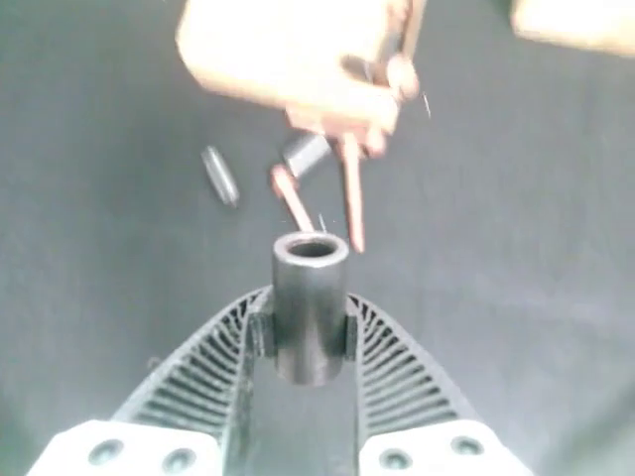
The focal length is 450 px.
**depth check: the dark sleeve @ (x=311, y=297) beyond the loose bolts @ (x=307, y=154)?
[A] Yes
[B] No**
[B]

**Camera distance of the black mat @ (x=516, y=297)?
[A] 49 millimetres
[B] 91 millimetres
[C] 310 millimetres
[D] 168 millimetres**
[C]

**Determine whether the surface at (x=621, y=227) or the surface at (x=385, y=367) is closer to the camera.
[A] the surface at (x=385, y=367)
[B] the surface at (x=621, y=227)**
[A]

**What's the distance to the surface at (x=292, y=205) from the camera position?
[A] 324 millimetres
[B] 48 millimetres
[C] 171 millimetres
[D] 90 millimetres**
[A]

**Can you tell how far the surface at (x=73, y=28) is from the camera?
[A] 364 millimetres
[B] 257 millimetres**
[A]

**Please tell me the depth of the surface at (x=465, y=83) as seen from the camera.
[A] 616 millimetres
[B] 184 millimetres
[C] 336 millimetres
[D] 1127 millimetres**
[C]

